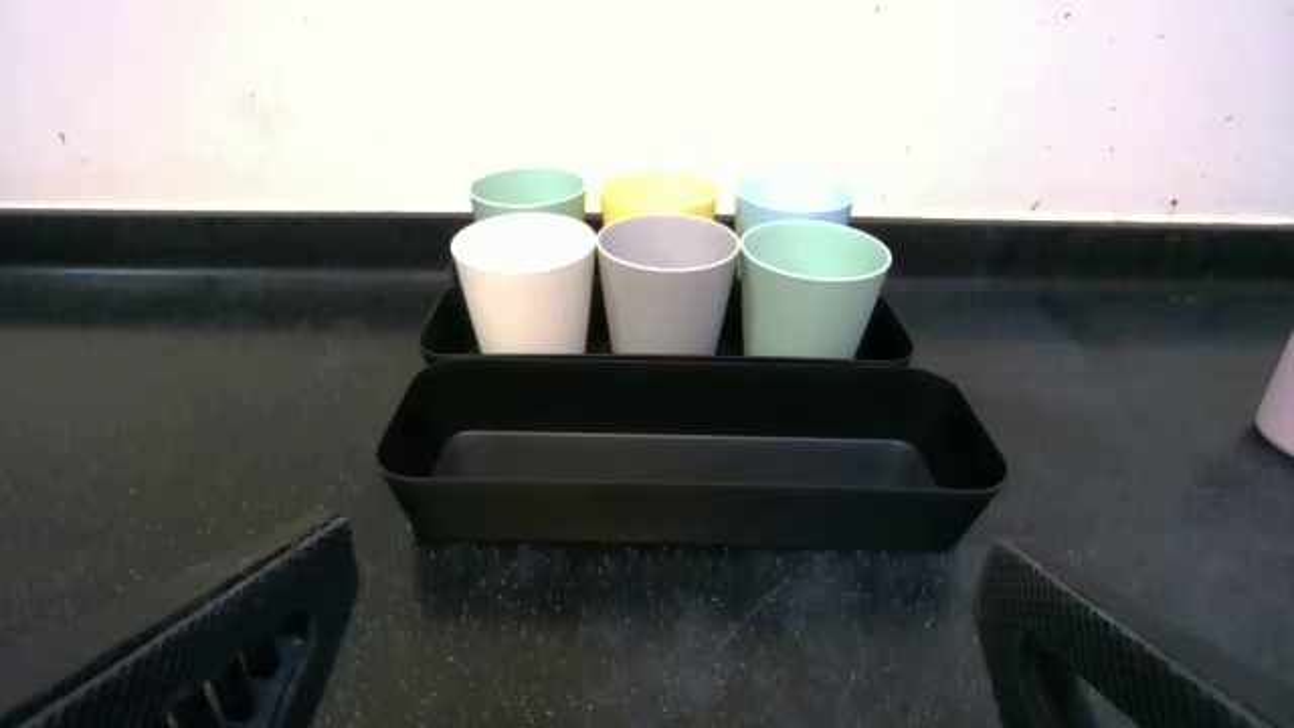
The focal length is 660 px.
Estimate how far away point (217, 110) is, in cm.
47.1
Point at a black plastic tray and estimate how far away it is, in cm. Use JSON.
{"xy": [801, 456], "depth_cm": 33.3}
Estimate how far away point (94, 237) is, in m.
0.503
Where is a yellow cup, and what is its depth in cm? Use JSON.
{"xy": [654, 193], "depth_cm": 44.1}
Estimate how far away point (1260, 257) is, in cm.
51.8
